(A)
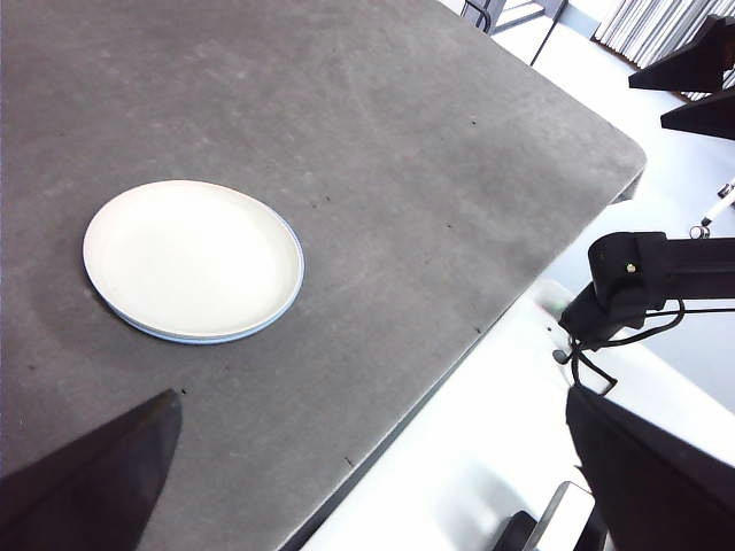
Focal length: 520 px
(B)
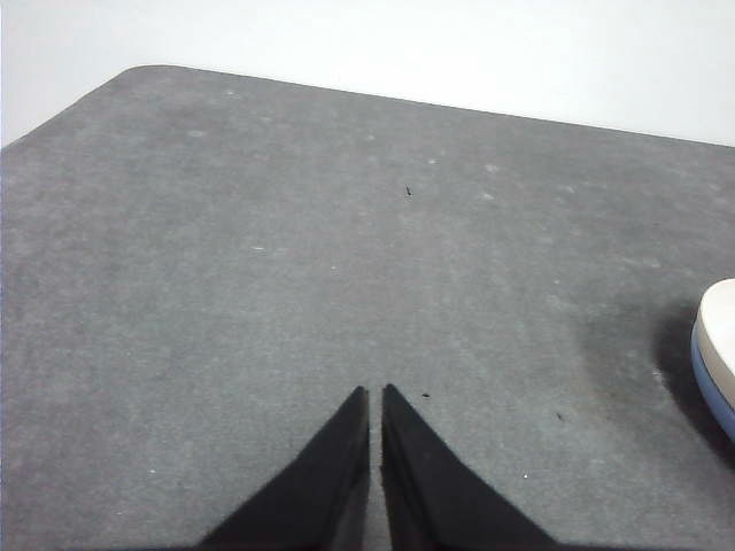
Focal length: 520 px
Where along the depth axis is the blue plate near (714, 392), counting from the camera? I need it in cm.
27.1 cm or so.

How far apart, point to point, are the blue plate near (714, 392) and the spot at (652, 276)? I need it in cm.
That's roughly 16.3 cm.

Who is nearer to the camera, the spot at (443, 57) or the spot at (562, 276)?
The spot at (562, 276).

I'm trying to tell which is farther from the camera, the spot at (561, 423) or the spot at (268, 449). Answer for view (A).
I'd go with the spot at (561, 423).

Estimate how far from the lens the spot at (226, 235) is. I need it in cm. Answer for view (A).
I'd say 56.4 cm.

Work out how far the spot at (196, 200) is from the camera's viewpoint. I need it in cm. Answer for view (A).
About 57.6 cm.

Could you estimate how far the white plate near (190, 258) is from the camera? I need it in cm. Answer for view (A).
Roughly 53.6 cm from the viewpoint.

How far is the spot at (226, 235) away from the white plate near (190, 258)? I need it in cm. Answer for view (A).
Looks like 4.8 cm.

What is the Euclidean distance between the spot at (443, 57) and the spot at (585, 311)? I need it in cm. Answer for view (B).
My estimate is 44.8 cm.

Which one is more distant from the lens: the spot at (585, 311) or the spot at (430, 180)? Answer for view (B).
That would be the spot at (430, 180).

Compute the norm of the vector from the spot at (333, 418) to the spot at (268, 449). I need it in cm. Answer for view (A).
Best guess: 6.6 cm.

